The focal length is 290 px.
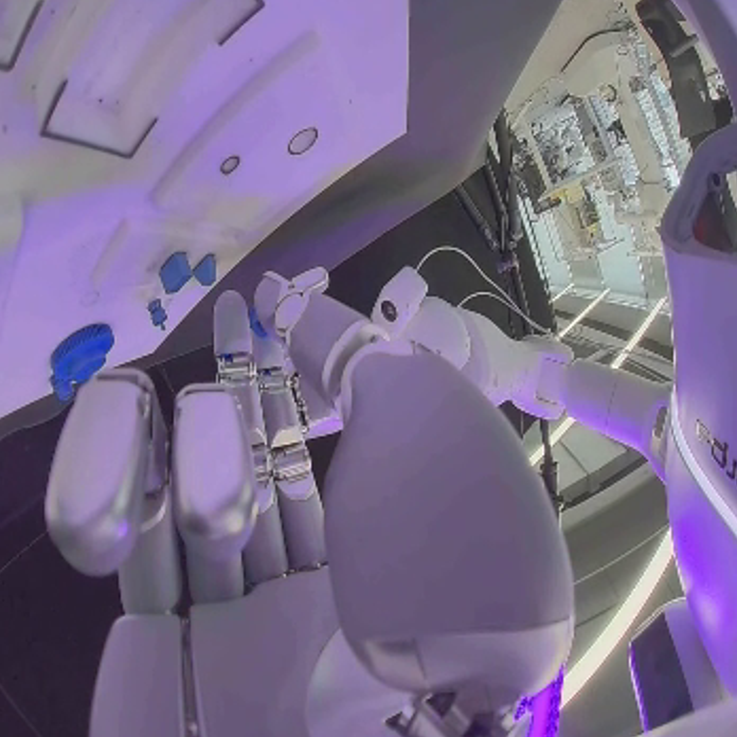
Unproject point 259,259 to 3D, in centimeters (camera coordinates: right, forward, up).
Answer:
(-13.4, 33.1, 11.1)

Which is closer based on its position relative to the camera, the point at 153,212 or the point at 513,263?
the point at 153,212

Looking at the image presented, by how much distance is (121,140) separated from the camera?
6.5cm

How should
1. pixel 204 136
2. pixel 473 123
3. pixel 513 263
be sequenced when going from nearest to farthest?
pixel 204 136
pixel 473 123
pixel 513 263

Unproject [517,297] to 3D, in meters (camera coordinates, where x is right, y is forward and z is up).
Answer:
(0.379, 0.670, 0.147)

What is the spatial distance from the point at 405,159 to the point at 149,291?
30.4 cm

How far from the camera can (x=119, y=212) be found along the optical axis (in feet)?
0.36

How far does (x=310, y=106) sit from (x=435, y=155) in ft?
0.89

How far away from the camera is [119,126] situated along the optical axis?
6.0 centimetres

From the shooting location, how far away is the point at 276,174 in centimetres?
18.6

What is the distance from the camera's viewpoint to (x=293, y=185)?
21.9 cm

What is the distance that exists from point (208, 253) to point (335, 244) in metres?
0.31

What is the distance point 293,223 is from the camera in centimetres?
30.0

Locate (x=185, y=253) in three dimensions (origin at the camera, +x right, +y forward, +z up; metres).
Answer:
(-0.139, 0.186, 0.075)

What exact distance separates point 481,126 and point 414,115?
0.17 meters

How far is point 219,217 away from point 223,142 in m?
0.07

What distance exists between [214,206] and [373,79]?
4.98 inches

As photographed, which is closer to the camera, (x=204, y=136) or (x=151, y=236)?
(x=204, y=136)

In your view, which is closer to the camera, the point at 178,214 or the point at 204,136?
the point at 204,136

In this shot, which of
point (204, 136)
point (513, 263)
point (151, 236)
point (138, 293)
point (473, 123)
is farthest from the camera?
point (513, 263)

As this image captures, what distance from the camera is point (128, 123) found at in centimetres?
6.2

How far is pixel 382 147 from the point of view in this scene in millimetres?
254

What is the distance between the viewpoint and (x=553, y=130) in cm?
246.9
